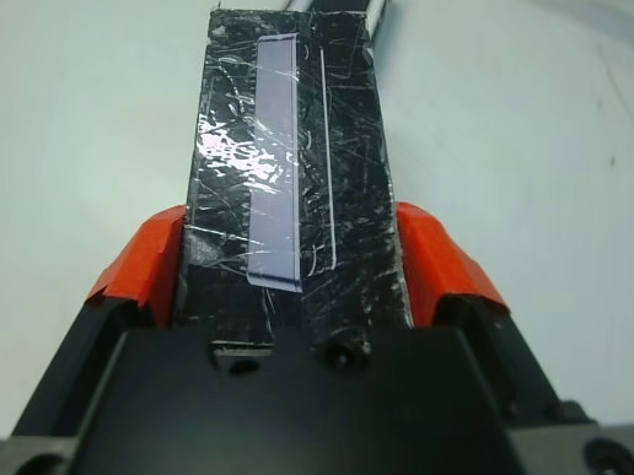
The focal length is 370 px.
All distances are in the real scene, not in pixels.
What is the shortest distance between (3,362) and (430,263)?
0.409 ft

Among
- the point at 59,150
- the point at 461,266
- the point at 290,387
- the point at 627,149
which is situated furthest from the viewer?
the point at 627,149

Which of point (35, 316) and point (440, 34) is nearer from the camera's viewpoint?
point (35, 316)

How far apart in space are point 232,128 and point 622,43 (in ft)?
1.08

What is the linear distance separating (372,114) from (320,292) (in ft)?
0.20

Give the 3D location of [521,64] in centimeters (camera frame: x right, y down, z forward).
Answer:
(12.8, -10.8, 24.3)

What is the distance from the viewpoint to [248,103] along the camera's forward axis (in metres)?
0.12

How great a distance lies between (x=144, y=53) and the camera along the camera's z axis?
183 mm

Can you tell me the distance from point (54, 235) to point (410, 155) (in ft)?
0.50

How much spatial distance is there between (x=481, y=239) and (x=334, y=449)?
13.6cm

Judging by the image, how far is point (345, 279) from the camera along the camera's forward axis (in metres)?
0.10

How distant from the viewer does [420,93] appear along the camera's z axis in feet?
0.68

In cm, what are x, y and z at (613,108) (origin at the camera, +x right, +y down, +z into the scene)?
(18.0, -7.8, 23.6)

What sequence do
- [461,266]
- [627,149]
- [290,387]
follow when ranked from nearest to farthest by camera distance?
1. [290,387]
2. [461,266]
3. [627,149]

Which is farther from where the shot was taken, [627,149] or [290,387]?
[627,149]

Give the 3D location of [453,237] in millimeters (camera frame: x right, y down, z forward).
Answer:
(57, 0, 159)

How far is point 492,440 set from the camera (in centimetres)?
4.6

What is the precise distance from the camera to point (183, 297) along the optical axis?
93 mm

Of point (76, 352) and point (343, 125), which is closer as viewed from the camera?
point (76, 352)

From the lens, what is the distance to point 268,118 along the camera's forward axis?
0.388 feet

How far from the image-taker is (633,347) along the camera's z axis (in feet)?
0.48

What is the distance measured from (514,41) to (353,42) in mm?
181

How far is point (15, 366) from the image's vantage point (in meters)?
0.10
